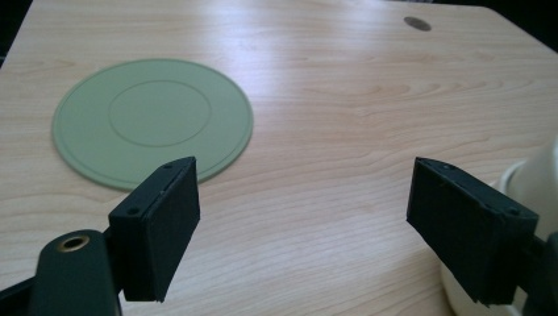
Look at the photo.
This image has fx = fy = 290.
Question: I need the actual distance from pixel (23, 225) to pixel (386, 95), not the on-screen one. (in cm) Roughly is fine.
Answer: 34 cm

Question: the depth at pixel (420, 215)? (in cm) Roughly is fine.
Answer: 9 cm

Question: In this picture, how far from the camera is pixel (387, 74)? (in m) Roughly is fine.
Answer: 0.36 m

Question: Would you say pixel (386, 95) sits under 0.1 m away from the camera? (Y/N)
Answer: N

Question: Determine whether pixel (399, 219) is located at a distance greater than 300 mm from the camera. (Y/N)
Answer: N

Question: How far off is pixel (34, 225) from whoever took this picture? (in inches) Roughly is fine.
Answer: 7 in

